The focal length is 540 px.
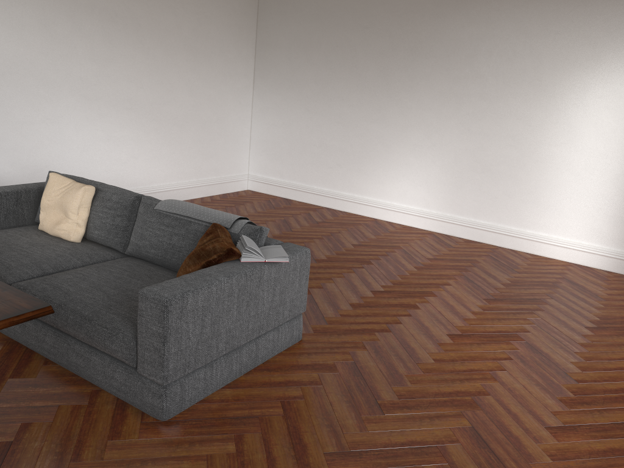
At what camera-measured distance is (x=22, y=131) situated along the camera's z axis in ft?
17.4

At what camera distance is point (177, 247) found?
140 inches

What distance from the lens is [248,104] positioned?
8.04 meters

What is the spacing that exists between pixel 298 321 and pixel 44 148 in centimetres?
362

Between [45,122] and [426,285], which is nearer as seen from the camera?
[426,285]

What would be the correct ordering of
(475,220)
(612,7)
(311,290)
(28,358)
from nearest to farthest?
(28,358), (311,290), (612,7), (475,220)

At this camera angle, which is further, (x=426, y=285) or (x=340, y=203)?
(x=340, y=203)

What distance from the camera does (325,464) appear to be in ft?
8.07

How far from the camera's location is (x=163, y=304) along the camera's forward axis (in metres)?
2.48

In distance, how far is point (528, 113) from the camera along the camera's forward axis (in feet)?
19.9

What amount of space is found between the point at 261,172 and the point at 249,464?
6227 mm

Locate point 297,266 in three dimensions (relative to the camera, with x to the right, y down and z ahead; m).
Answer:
(-0.09, 0.13, 3.38)

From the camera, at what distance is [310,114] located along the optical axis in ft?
24.9

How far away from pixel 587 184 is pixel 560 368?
9.99 ft

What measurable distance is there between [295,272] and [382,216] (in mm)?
4073

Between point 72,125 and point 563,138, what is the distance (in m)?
5.30

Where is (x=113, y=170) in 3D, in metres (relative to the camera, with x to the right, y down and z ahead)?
(-2.31, -0.87, 6.29)

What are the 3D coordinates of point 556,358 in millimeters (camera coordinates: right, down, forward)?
(1683, 774, 3725)

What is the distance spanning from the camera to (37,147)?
545 cm

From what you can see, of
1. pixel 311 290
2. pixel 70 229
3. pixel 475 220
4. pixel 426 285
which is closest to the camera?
pixel 70 229

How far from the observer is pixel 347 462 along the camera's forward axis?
8.14ft

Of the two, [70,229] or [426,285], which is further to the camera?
[426,285]

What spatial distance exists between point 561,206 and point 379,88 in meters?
2.66
